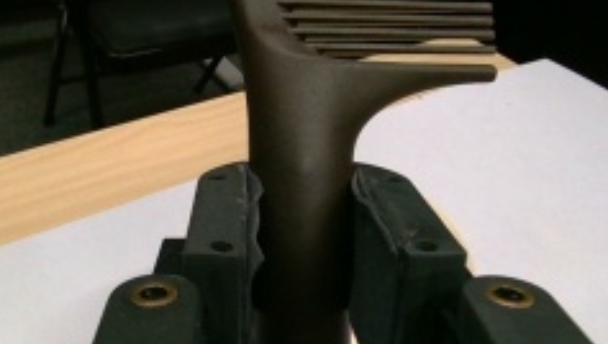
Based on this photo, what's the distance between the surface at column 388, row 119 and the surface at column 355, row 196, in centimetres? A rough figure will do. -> ~35 centimetres.
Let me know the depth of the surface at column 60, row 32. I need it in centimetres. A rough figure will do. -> ~106 centimetres.
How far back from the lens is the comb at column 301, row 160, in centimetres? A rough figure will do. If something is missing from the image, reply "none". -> ~10 centimetres.
